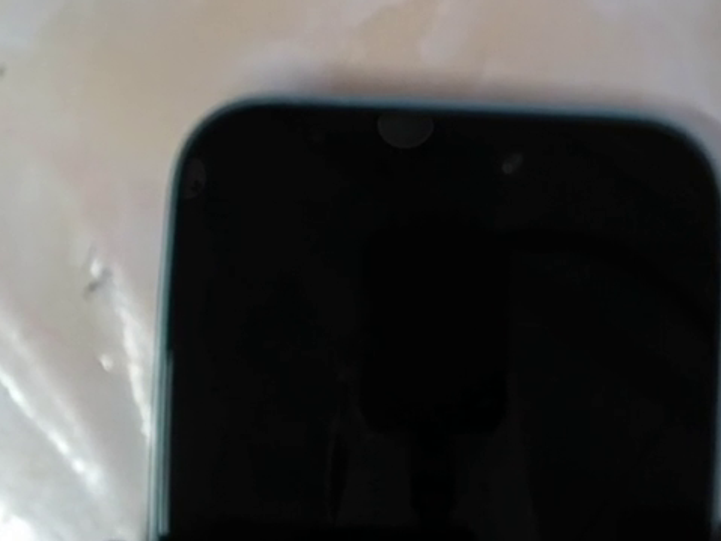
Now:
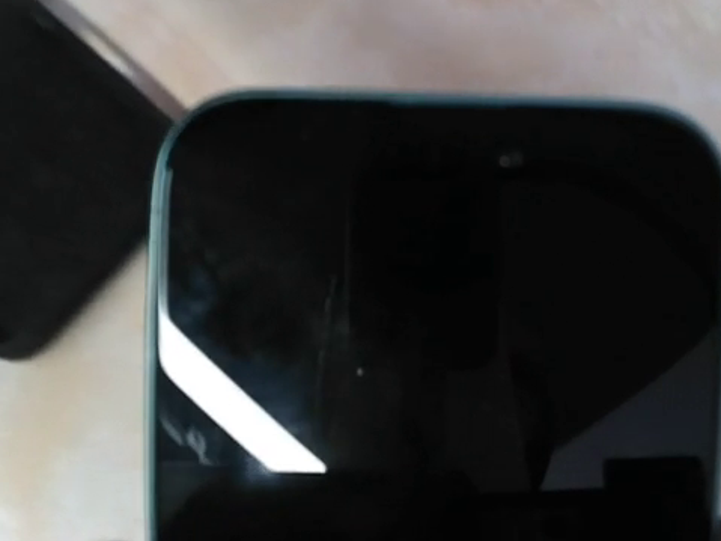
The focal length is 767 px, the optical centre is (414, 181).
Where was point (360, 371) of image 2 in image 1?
moved
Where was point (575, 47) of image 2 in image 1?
out of view
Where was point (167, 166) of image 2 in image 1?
moved
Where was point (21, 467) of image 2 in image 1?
out of view
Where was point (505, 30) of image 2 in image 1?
out of view
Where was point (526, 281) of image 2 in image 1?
moved
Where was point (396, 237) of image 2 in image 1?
moved
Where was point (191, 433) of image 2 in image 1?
moved
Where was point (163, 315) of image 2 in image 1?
moved
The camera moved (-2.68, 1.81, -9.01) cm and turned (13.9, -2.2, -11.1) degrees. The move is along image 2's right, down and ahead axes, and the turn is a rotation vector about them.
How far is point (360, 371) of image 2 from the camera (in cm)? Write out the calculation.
In image 1: it moved, so can't triangulate
Estimated depth ≈ 8.6 cm
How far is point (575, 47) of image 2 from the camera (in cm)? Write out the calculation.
In image 1: out of view, so can't triangulate
Estimated depth ≈ 21.2 cm
